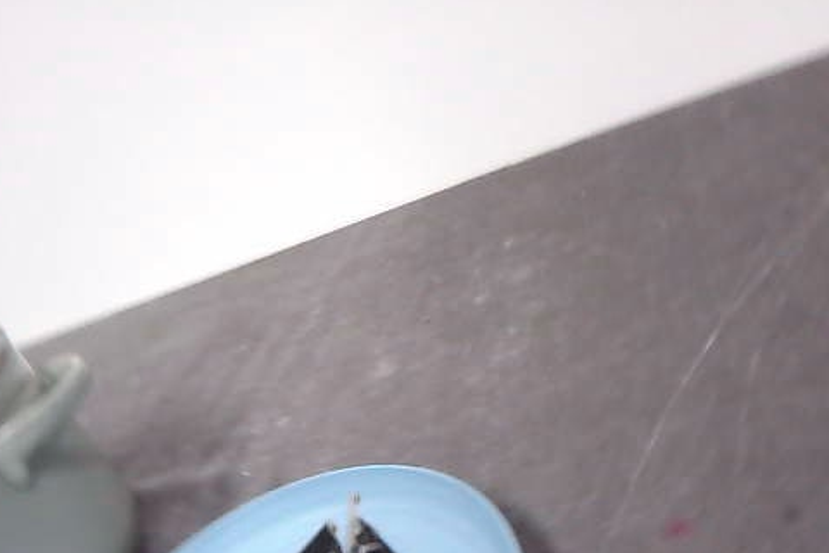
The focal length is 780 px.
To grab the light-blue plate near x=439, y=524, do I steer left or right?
Right.
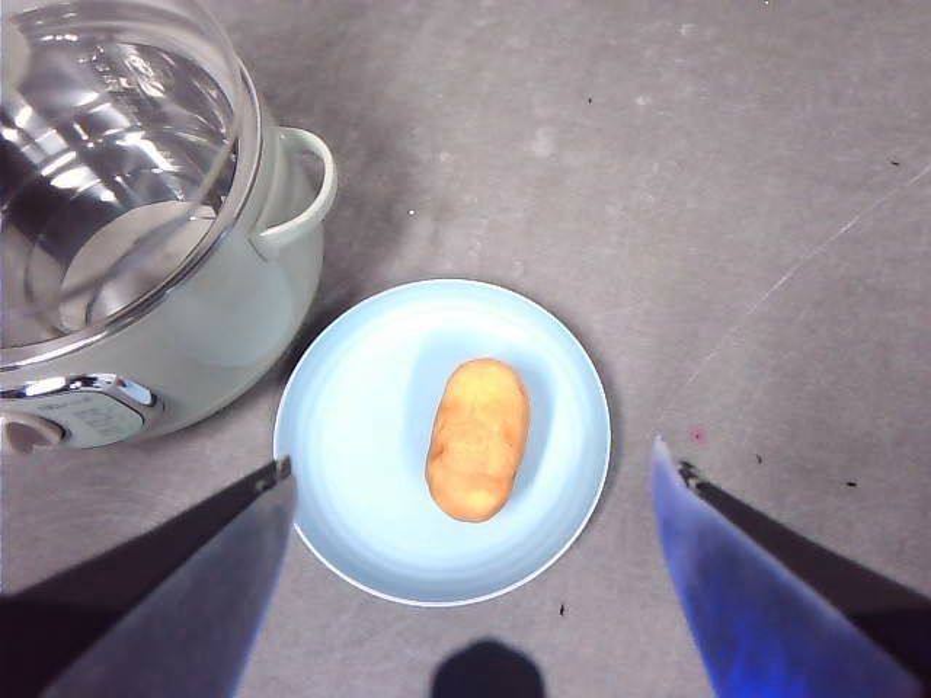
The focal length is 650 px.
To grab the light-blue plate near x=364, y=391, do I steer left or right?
Left.
